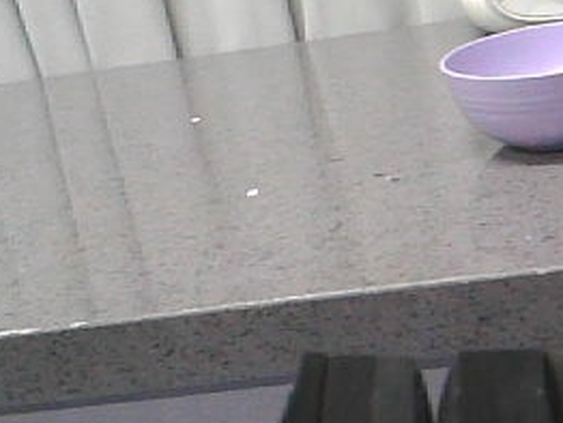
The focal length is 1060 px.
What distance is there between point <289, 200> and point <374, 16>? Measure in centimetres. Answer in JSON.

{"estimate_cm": 50.9}

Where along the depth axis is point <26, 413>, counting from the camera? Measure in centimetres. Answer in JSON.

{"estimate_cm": 57.4}

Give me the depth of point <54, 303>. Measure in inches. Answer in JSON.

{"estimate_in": 22.5}

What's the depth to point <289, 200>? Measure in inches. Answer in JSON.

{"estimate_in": 25.3}

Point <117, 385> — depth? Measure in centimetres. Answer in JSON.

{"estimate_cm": 54.8}

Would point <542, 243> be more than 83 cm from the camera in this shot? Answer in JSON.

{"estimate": false}

